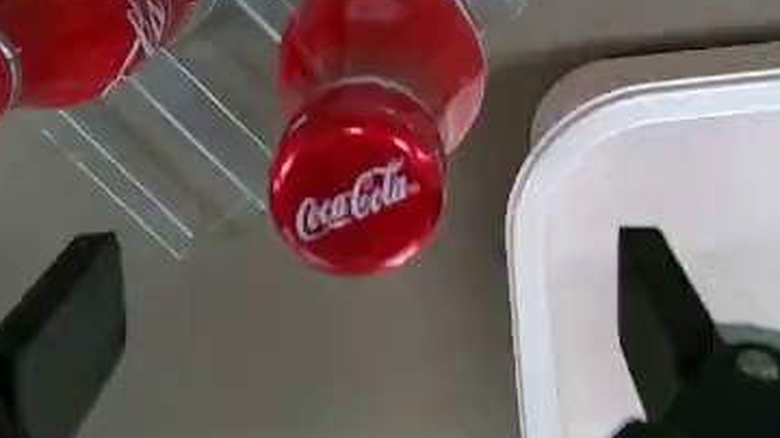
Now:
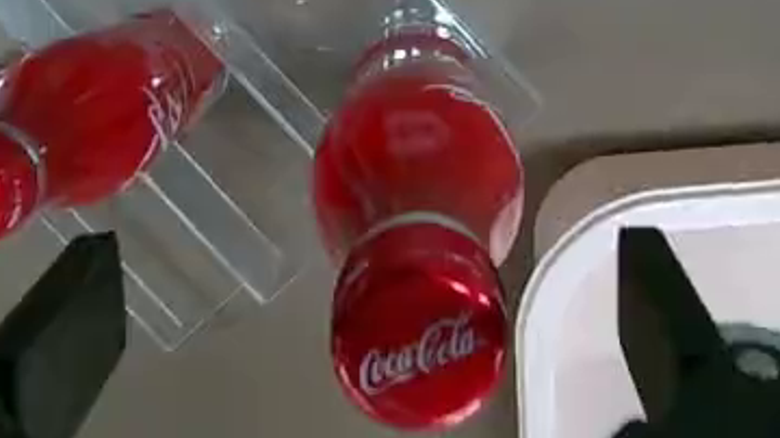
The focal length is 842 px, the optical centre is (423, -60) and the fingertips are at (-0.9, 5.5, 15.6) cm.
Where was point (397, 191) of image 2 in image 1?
[346, 62]
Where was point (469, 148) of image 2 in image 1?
[422, 24]
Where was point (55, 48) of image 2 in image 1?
out of view
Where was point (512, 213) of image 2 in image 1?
[472, 93]
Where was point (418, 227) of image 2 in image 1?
[359, 87]
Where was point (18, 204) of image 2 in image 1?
out of view
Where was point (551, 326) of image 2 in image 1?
[539, 219]
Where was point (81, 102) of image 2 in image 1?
[58, 4]
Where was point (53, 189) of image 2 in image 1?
[30, 86]
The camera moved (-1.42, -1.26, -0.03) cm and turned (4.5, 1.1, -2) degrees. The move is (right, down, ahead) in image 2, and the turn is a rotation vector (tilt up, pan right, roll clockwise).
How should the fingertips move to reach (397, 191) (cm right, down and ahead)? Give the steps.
Match in image 1: (346, 62)
Lens distortion: small
Corrected for the turn = (346, 62) rotated by (-4.5, -1.1, 2) degrees = (323, 128)
Parallax in x = 323 − 397 = -74 px
Pixels from centre = 323 − 423 = -100 px
Depth = (focal length × move right − pixels from centre × move ahead) ÷ parallax = (842 × (-1.42) − (-100) × (-0.03)) ÷ (-74) = (-1195.64 − 3) ÷ (-74) = -1198.64 ÷ (-74) = 16.2 cm
Right of the camera = (x − centre x) × depth ÷ focal length = (397 − 423) × 16.2 ÷ 842 = -0.5 cm
Down from the camera = (y − centre y) × depth ÷ focal length = (191 − (-60)) × 16.2 ÷ 842 = 4.8 cm
Offset = (right, down, depth) − fingertips = (-0.5, 4.8, 16.2) − (-0.9, 5.5, 15.6) = (0.4, -0.7, 0.6) cm
Between the fingers? maybe
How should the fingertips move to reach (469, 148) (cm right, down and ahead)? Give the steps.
Match in image 1: (422, 24)
Lens distortion: small
Corrected for the turn = (422, 24) rotated by (-4.5, -1.1, 2) degrees = (402, 91)
Parallax in x = 402 − 469 = -67 px
Pixels from centre = 402 − 423 = -21 px
Depth = (focal length × move right − pixels from centre × move ahead) ÷ parallax = (842 × (-1.42) − (-21) × (-0.03)) ÷ (-67) = (-1195.64 − 0.63) ÷ (-67) = -1196.27 ÷ (-67) = 17.9 cm
Right of the camera = (x − centre x) × depth ÷ focal length = (469 − 423) × 17.9 ÷ 842 = 1.0 cm
Down from the camera = (y − centre y) × depth ÷ focal length = (148 − (-60)) × 17.9 ÷ 842 = 4.4 cm
Offset = (right, down, depth) − fingertips = (1.0, 4.4, 17.9) − (-0.9, 5.5, 15.6) = (1.9, -1.1, 2.3) cm
Between the fingers? no
